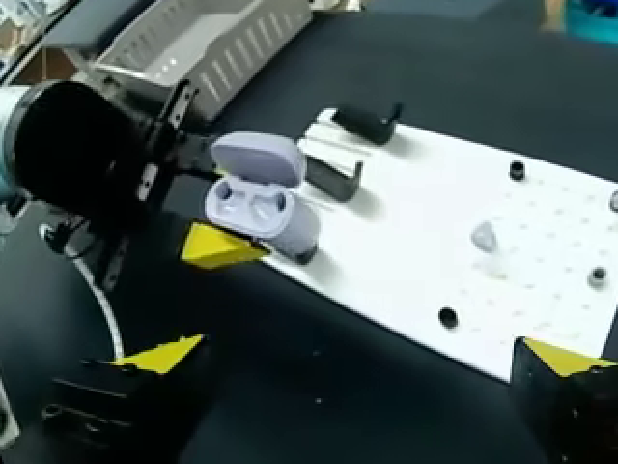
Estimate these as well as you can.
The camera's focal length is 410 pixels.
### please estimate depth for the small grey earbud at (485,236)
Measure in inches. Just the number.
9.0

### For the log: distance between the surface at (344,422) and the small grey earbud at (485,236)? Measure in inches. Just the number.
5.9

### the surface at (512,240) further from lens than the surface at (257,200)
Yes.

### I'm trying to tell which is farther from the camera, the surface at (601,78) or the surface at (537,236).
surface at (601,78)

### I'd like the distance from the camera to the surface at (379,432). Measure in inches. Just the number.
9.3

### Estimate the camera's range to the surface at (344,422). Measure in inches. Just the number.
9.8

